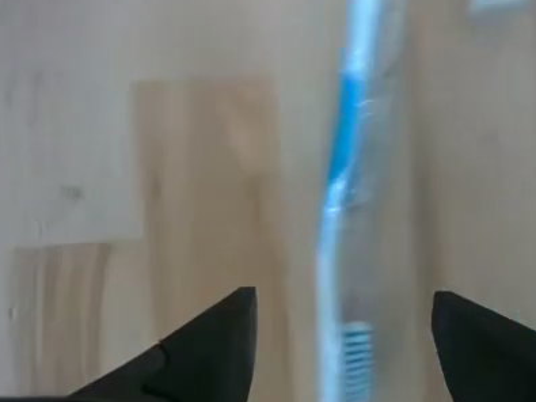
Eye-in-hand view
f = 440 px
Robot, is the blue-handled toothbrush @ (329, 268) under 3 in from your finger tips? Yes.
